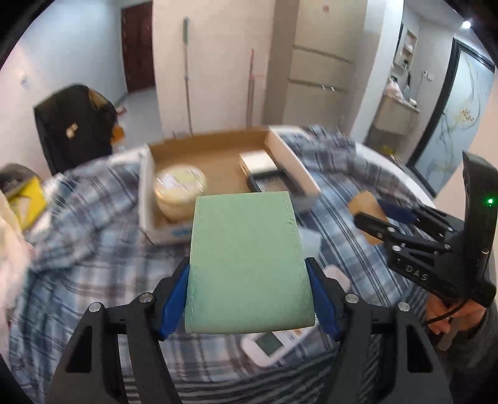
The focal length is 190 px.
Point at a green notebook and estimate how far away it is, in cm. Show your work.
Location: (248, 277)
Edge pixels: (190, 266), (303, 259)
Apparent span = √((303 - 190)² + (266 - 259)²) = 113 px
Physical span ≈ 6.6 cm
Distance from the camera = focal length · physical span / apparent span = 190 · 6.6 / 113 = 11.1 cm
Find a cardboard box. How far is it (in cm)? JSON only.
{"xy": [215, 153], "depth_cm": 34.6}
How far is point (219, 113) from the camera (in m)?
1.546
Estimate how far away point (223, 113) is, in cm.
155.3
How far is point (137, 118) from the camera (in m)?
2.088
